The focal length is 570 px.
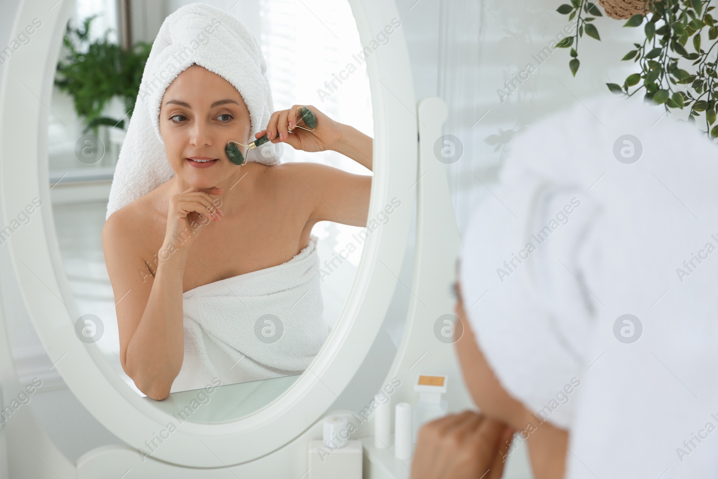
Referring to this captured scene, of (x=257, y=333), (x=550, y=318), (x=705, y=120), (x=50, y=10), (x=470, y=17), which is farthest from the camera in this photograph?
(x=705, y=120)

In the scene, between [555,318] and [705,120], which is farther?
[705,120]

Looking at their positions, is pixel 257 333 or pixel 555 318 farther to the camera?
pixel 257 333

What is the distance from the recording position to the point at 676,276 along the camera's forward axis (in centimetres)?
24

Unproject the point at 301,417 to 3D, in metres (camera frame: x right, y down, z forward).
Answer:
(-0.07, 0.23, 0.73)

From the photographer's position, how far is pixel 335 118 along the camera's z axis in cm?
71

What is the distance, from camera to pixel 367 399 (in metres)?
0.78

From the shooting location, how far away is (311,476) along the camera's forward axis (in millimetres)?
732

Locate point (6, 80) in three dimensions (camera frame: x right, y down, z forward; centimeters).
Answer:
(-35, -16, 57)

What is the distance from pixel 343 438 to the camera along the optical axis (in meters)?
0.74

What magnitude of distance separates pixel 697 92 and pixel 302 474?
2.81 ft

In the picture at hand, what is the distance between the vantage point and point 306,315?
2.33 ft

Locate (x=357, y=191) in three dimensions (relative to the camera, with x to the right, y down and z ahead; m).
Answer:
(0.00, -0.06, 0.73)

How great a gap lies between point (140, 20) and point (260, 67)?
13 cm

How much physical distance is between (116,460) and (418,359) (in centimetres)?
39

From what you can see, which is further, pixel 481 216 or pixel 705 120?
pixel 705 120

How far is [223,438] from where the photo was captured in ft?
2.28

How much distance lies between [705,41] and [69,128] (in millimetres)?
1055

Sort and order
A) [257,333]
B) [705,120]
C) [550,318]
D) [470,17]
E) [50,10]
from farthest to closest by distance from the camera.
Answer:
1. [705,120]
2. [470,17]
3. [257,333]
4. [50,10]
5. [550,318]

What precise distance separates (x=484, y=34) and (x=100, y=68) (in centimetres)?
58

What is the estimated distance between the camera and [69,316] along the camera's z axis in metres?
0.61

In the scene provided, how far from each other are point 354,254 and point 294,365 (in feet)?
0.52

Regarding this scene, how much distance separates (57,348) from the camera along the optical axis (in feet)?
2.02
